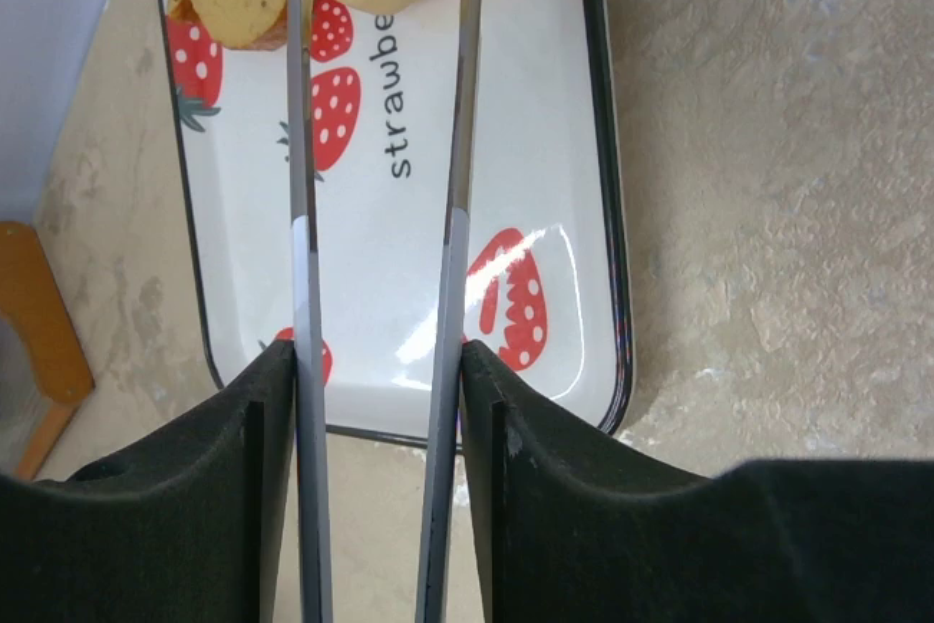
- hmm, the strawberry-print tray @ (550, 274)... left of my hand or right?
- Right
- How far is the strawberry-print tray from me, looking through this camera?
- About 24.1cm
